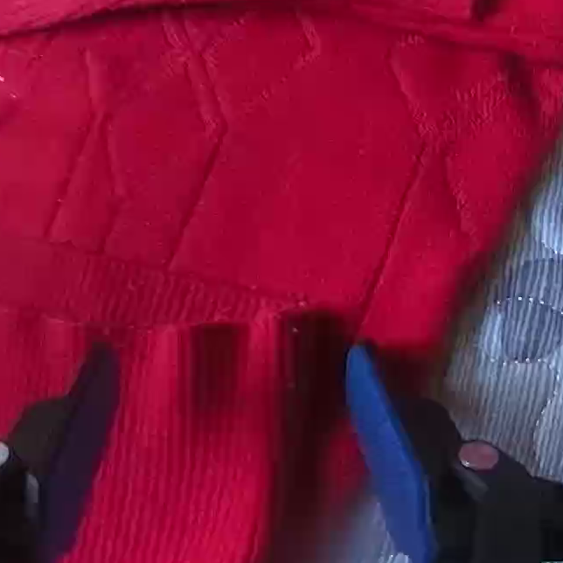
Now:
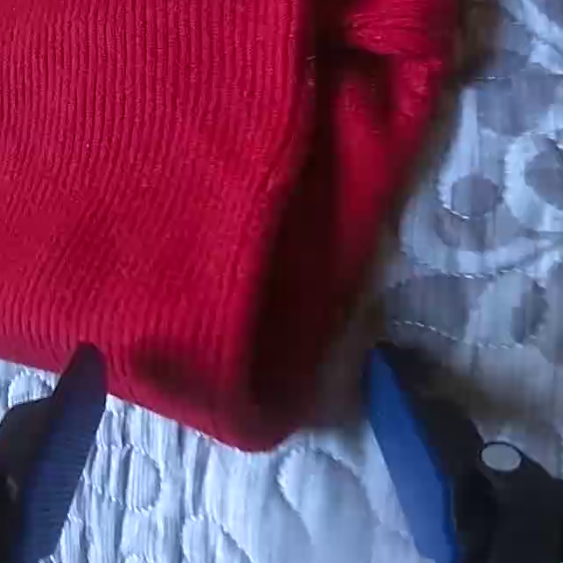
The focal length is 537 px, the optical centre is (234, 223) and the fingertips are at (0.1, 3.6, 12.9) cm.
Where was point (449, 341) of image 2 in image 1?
out of view
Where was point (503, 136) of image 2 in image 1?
out of view
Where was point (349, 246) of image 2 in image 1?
[483, 225]
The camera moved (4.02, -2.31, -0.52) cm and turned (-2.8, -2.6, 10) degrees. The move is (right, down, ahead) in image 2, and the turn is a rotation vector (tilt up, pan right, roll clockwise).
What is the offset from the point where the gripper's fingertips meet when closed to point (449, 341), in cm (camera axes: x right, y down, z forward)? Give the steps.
In image 1: out of view, so can't triangulate
Estimated depth ≈ 11.3 cm
Right of the camera ≈ 4.9 cm
Down from the camera ≈ 2.7 cm
From the fingertips = (right, down, depth) - fingertips = (4.9, 2.7, 11.3) - (0.1, 3.6, 12.9) = (4.8, -0.9, -1.6) cm
Would the fingertips close on that exact spot? maybe
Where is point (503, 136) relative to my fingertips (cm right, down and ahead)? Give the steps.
In image 1: out of view, so can't triangulate
Estimated depth ≈ 11.5 cm
Right of the camera ≈ 6.4 cm
Down from the camera ≈ -2.1 cm
From the fingertips = (right, down, depth) - fingertips = (6.4, -2.1, 11.5) - (0.1, 3.6, 12.9) = (6.3, -5.7, -1.4) cm
Would the fingertips close on that exact spot? no
